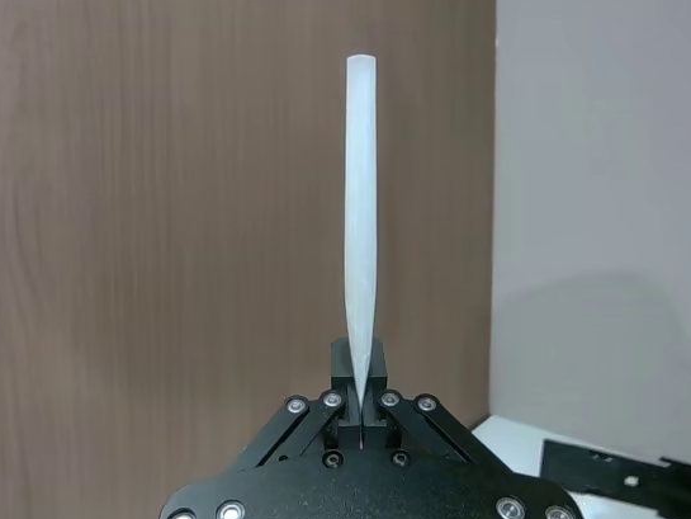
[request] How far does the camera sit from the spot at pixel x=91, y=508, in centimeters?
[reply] 32.5 cm or so.
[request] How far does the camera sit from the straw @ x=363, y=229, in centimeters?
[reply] 17.3 cm or so.
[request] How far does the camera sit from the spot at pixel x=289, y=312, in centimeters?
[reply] 46.8 cm or so.
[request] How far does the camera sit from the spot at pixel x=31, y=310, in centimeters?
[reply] 29.0 cm or so.
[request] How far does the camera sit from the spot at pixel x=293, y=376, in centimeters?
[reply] 47.7 cm or so.
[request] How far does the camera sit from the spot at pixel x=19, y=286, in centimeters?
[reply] 28.4 cm or so.
